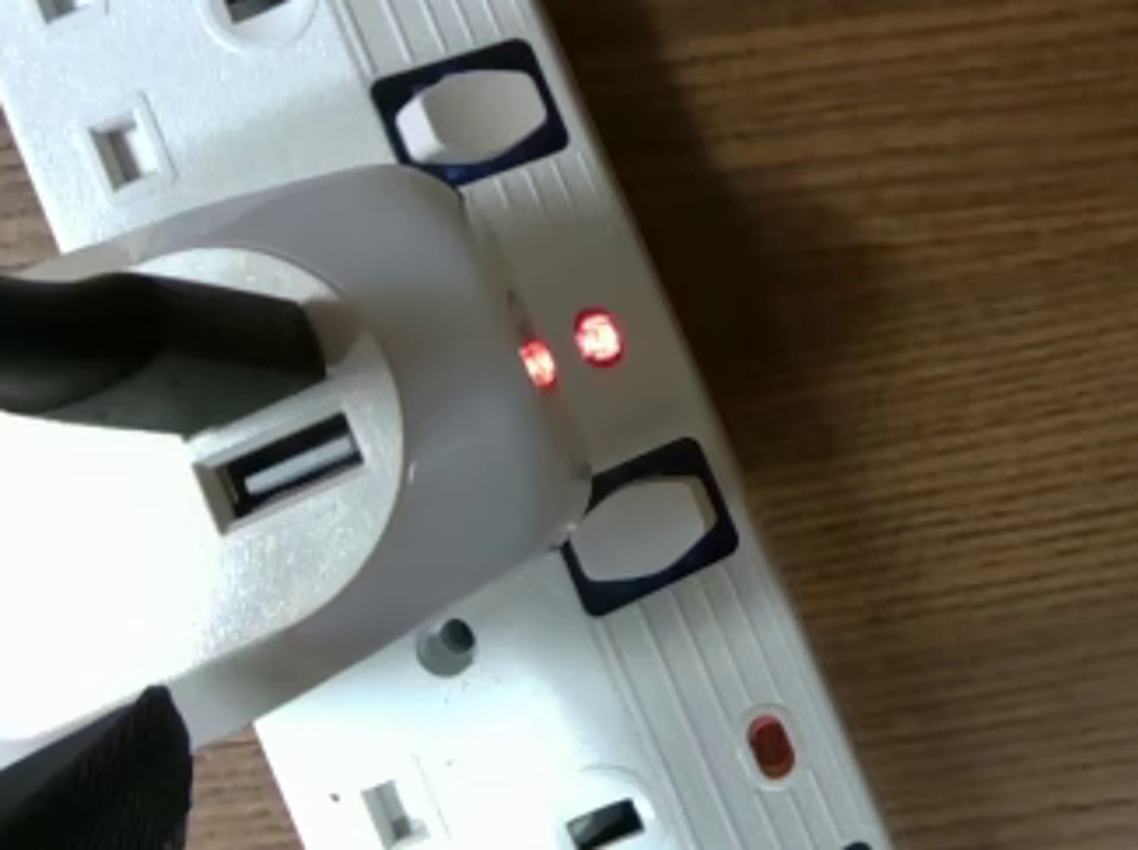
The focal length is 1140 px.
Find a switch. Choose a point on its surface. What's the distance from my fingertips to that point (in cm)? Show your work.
Where the fingertips would meet: pixel (733, 766), depth ~ 9.5 cm
Switch: pixel (470, 120), depth ~ 13.8 cm
Forward = object depth - fingertip depth = 13.8 - 9.5 = 4.3 cm
Right of the fingertips ~ -3.2 cm
Down from the fingertips ~ -6.3 cm
Total distance = sqrt(forward**2 + right**2 + down**2) = sqrt(4.3**2 + (-3.2)**2 + (-6.3)**2) = 8.3 cm
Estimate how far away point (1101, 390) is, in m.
0.159
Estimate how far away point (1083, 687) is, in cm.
15.8
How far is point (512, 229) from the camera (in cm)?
13.9
